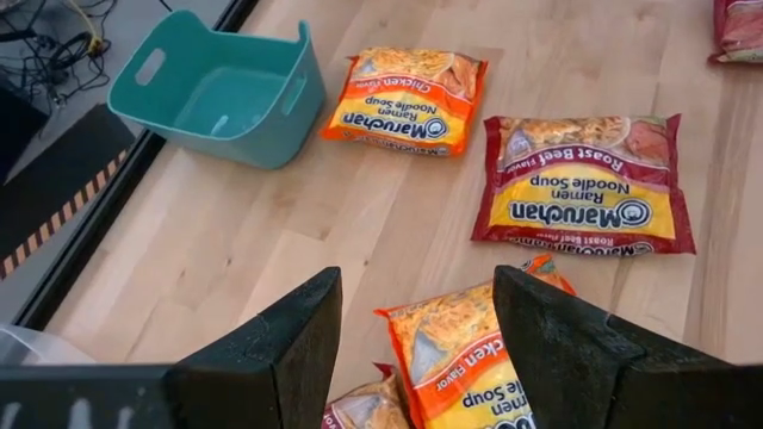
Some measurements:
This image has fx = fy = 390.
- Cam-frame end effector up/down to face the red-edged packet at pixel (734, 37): up
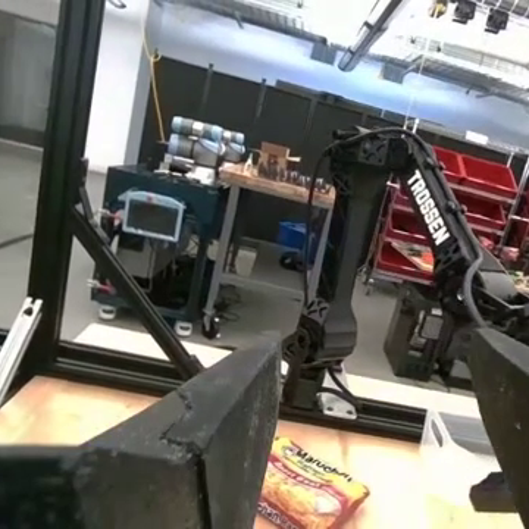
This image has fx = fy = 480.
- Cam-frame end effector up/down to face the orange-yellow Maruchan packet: down
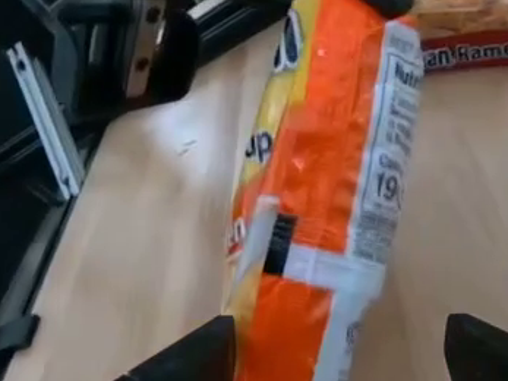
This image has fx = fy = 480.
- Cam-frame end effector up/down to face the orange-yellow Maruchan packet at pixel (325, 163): up
